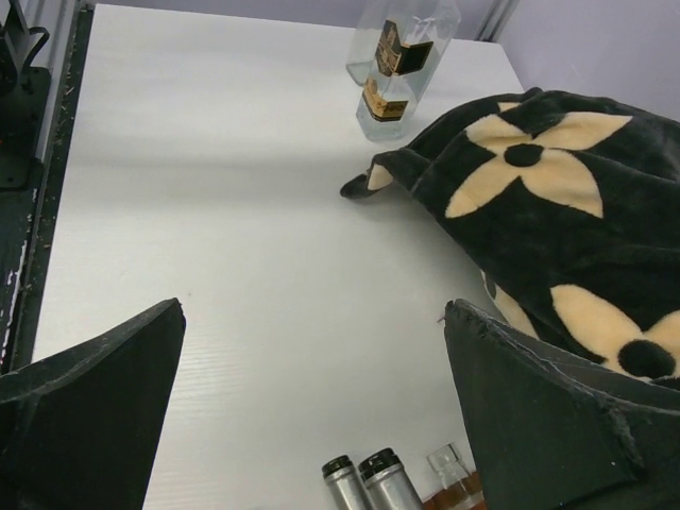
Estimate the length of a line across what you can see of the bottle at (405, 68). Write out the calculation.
Physical span ≈ 7.5 cm
Edges: (374, 58), (431, 76)
Span in the image = √((431 − 374)² + (76 − 58)²) = 60 px
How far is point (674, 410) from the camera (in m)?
0.061
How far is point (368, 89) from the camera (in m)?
0.619
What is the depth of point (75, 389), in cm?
8.3
